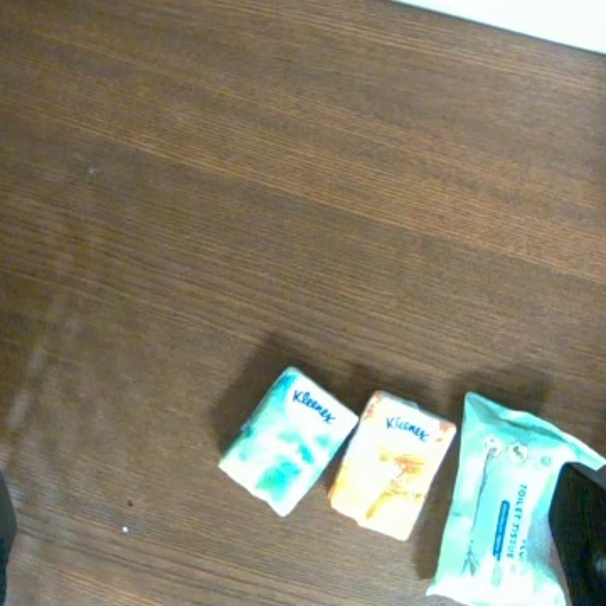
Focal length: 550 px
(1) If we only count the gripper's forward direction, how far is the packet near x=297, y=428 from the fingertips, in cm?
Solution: approx. 19.1 centimeters
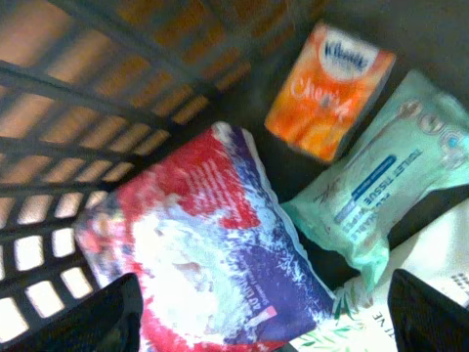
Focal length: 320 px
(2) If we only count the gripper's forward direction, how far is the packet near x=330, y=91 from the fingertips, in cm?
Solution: approx. 12.7 centimeters
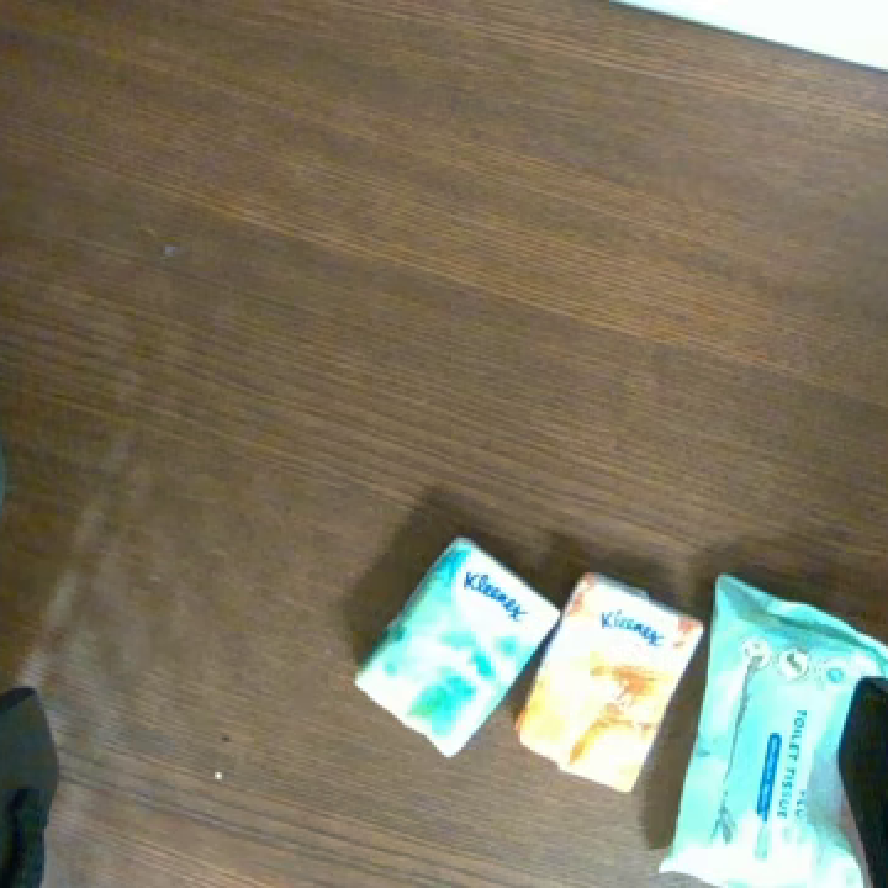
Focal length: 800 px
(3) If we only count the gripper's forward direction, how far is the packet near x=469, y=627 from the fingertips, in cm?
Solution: approx. 19.1 centimeters
